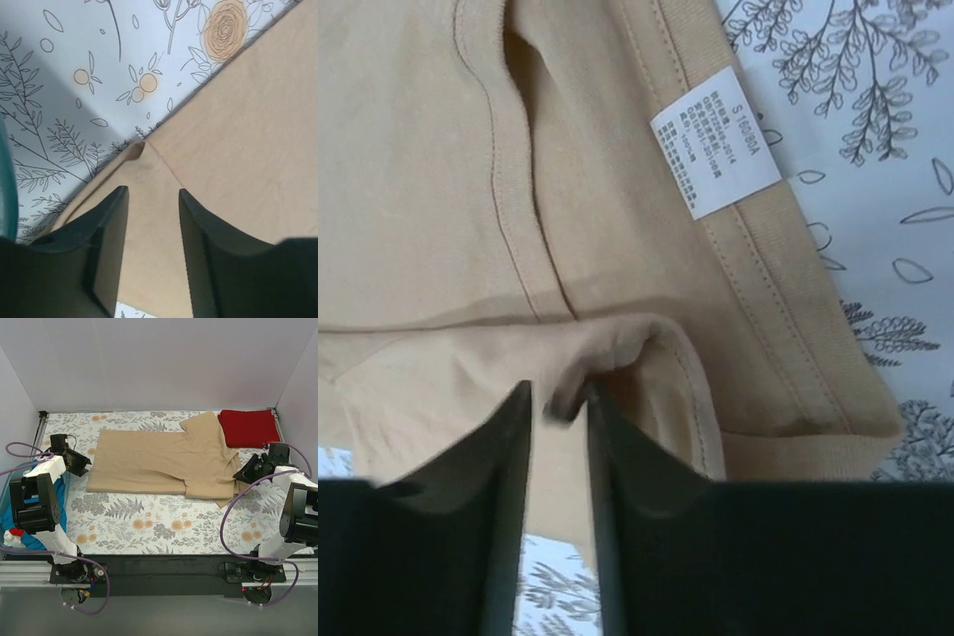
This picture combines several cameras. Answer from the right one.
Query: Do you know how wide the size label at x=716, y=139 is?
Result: Approximately 2.7 cm
